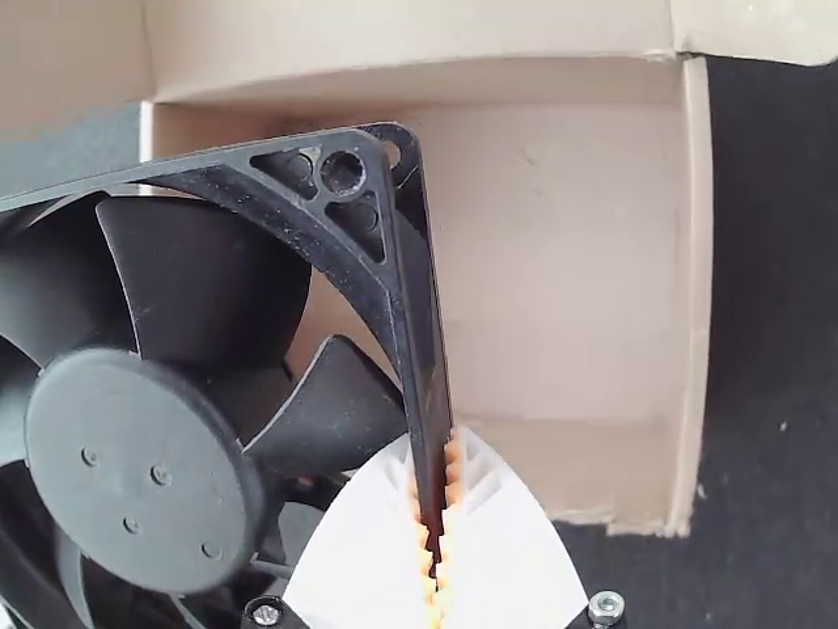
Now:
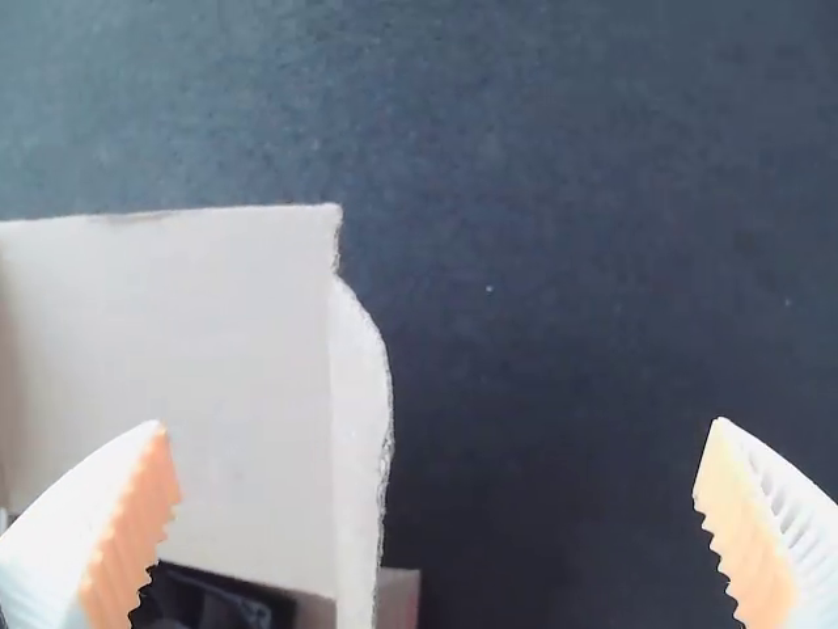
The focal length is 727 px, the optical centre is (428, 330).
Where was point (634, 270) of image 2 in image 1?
out of view
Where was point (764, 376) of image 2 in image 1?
out of view
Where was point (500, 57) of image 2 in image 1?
out of view
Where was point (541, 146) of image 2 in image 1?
out of view
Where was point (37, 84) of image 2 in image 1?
out of view
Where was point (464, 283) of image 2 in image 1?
out of view
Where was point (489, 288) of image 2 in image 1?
out of view
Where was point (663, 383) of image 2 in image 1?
out of view
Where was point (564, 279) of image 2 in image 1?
out of view
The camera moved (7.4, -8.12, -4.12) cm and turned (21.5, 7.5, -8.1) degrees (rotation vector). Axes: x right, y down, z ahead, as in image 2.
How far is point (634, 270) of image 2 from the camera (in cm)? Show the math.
Match in image 1: out of view, so can't triangulate
Depth ≈ 32.2 cm
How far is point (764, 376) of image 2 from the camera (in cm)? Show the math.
Match in image 1: out of view, so can't triangulate
Depth ≈ 29.8 cm
